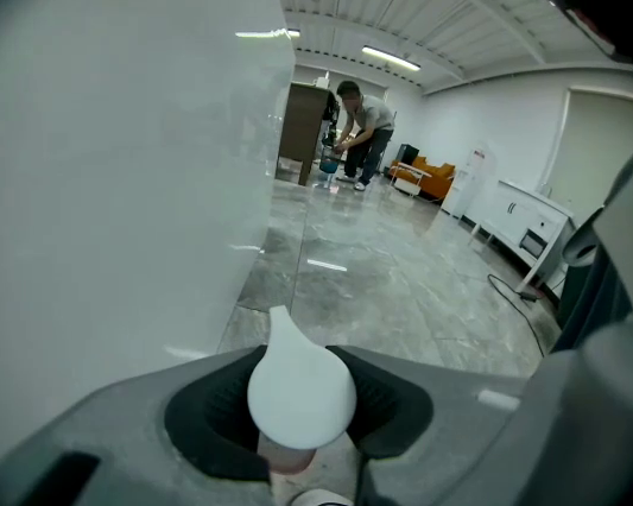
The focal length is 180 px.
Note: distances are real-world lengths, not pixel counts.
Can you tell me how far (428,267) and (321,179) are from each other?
1.398m

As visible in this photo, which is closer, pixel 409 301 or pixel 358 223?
pixel 409 301

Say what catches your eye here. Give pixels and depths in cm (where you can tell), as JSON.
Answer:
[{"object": "bottle", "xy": [301, 389]}, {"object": "floor", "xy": [396, 280], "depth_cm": 61.8}, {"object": "bathtub", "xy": [97, 198]}]

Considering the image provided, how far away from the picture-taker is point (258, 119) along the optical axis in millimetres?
256

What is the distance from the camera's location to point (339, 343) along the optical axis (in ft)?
1.192

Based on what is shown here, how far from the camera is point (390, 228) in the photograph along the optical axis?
107.4 cm

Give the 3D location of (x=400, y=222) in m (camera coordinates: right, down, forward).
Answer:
(0.616, -0.222, 1.250)

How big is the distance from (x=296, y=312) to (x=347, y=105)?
6.277 feet

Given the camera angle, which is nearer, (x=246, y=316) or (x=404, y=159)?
(x=246, y=316)

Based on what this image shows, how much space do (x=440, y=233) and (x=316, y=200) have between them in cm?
108.9

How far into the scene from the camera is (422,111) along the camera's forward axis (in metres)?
3.867

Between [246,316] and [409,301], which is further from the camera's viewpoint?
[409,301]

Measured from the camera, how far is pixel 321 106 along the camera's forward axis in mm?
1081

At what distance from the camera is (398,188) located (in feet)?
9.896

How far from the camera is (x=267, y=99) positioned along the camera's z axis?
0.266 m

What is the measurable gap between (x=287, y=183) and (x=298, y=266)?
1.019 m

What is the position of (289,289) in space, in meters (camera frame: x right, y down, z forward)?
(-0.072, 0.096, 0.463)

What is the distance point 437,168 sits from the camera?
323.0 cm
